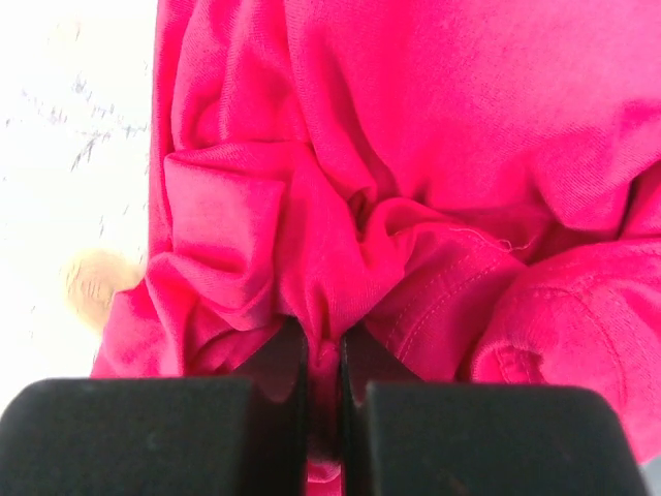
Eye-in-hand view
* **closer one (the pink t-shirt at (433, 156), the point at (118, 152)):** The pink t-shirt at (433, 156)
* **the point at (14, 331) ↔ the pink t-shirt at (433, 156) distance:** 7.2 inches
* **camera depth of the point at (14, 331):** 6.7 inches
